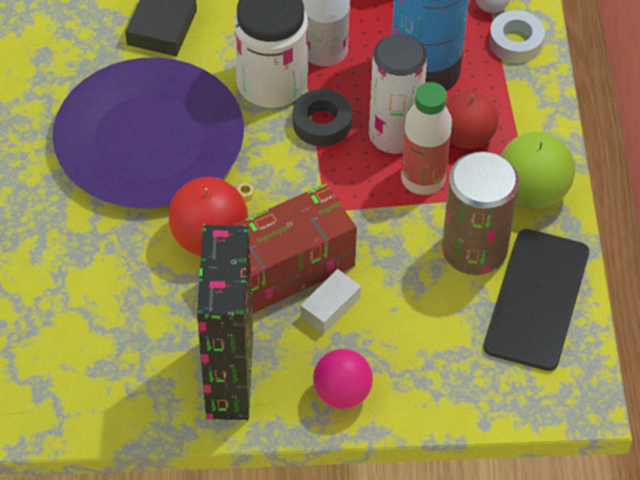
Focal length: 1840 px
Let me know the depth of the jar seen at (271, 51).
1.85 m
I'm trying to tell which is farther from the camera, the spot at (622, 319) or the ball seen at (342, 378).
the spot at (622, 319)
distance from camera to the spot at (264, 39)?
1.84 m
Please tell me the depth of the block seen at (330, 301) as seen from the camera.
1.77 m
